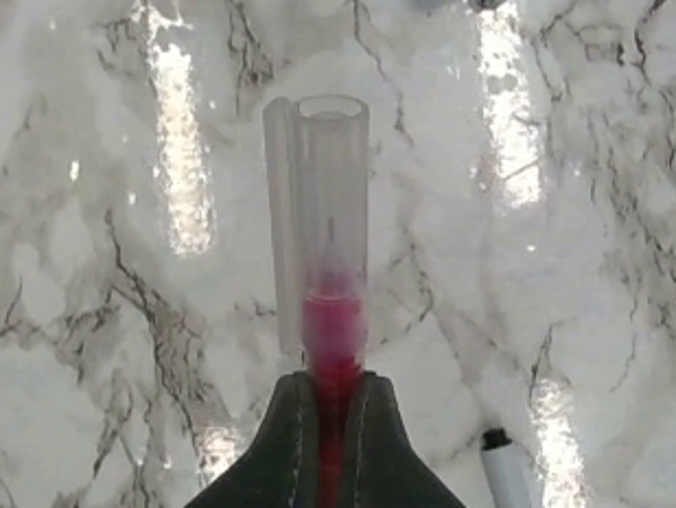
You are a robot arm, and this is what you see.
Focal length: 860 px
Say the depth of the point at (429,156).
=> 0.272 m
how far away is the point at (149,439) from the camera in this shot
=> 0.275 m
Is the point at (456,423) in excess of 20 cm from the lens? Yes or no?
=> yes
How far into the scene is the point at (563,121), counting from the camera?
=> 0.269 m
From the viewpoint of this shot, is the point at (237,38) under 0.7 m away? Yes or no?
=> yes
